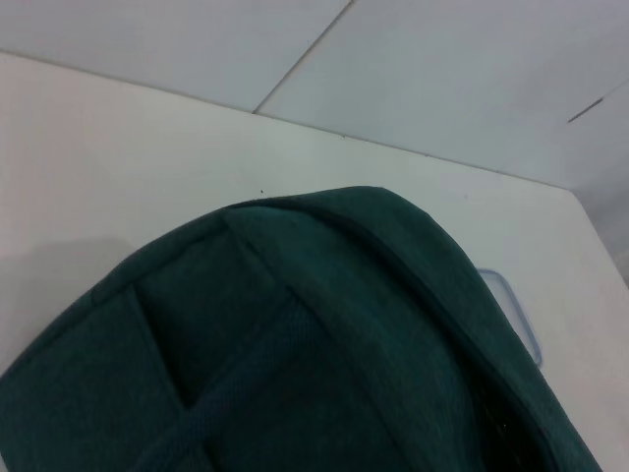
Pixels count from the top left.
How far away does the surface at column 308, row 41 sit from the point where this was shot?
44.5 cm
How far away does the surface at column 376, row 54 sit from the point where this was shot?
48.1 cm
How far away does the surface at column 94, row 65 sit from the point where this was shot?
40.7 cm
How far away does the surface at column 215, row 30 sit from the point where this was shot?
41.0 cm
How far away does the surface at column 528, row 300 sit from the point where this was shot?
65.6 cm
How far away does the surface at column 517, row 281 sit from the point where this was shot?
66.3 cm
